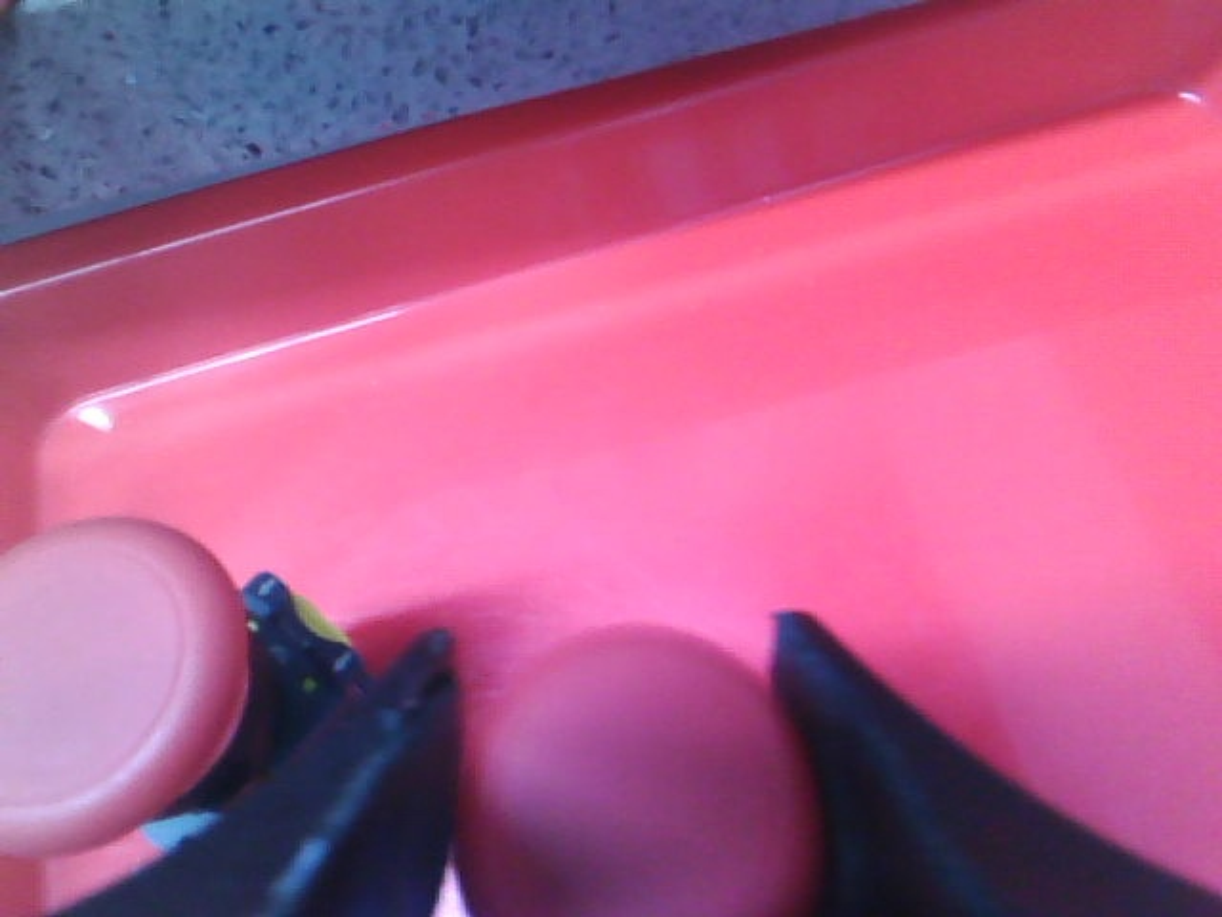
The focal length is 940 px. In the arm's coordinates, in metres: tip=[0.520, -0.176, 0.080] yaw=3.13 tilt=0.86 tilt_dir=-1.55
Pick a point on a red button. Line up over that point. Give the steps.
Red button: pixel (640, 784)
Going straight down, the gripper lands at: (629, 694)
Error right in the image ≈ 0.001 m
Error up in the image ≈ -0.013 m
Image right, in the arm's axes = (cos(yaw), sin(yaw)) = (cos(3.13), sin(3.13)) = (-1.000, 0.012)
Image up, in the arm's axes = (-sin(yaw), cos(yaw)) = (-0.012, -1.000)
Move = error right · image right + error up · image up = 0.001 · (-1.000, 0.012) + (-0.013) · (-0.012, -1.000) = (-0.001, 0.013) m
New position = tip + move = (0.520, -0.176) + (-0.001, 0.013) = (0.519, -0.163) m
Distance to move = √((-0.001)² + 0.013²) = 0.013 m
Lined up to begin with (within 0.02 m)? 0.013 < 0.02, so yes
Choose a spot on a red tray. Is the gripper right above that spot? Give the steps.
Red tray: pixel (764, 383)
Going straight down, the gripper lands at: (629, 694)
Error right in the image ≈ 0.029 m
Error up in the image ≈ 0.081 m
Image right, in the arm's axes = (cos(yaw), sin(yaw)) = (cos(3.13), sin(3.13)) = (-1.000, 0.012)
Image up, in the arm's axes = (-sin(yaw), cos(yaw)) = (-0.012, -1.000)
Move = error right · image right + error up · image up = 0.029 · (-1.000, 0.012) + 0.081 · (-0.012, -1.000) = (-0.030, -0.081) m
New position = tip + move = (0.520, -0.176) + (-0.030, -0.081) = (0.490, -0.257) m
Distance to move = √((-0.030)² + (-0.081)²) = 0.086 m
Lined up (within 0.02 m)? 0.086 ≥ 0.02, so no
